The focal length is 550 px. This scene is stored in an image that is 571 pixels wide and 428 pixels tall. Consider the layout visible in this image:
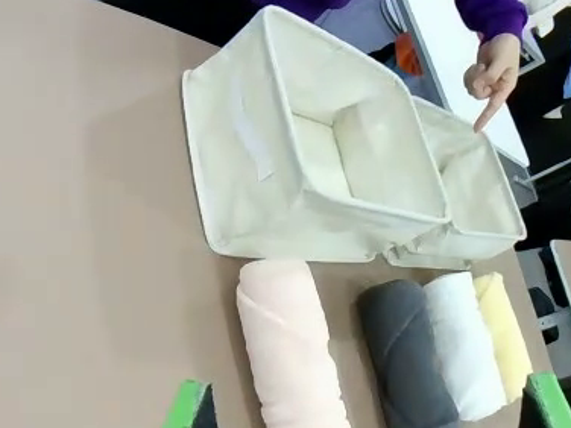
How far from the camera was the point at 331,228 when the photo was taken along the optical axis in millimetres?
572

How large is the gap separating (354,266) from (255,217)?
0.227 m

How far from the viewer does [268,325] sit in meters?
0.487

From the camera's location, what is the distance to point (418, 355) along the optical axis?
602 millimetres

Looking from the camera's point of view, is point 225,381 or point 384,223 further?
point 384,223

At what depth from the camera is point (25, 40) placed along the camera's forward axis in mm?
470

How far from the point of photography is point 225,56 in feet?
1.873

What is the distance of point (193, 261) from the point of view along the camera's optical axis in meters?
0.519

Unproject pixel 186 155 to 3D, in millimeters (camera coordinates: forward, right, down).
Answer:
(567, -104, -61)

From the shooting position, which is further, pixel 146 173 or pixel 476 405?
pixel 476 405

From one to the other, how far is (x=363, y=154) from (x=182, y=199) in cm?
30.4

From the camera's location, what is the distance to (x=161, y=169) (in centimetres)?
53.6

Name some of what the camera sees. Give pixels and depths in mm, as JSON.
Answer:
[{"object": "pink towel", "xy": [295, 372], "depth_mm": 474}]

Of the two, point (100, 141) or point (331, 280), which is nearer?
point (100, 141)

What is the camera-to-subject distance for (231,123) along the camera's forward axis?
0.543m

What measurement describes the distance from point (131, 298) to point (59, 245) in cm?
7.6

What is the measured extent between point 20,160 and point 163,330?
7.44 inches

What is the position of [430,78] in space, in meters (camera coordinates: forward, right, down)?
(1.375, 0.372, -0.359)
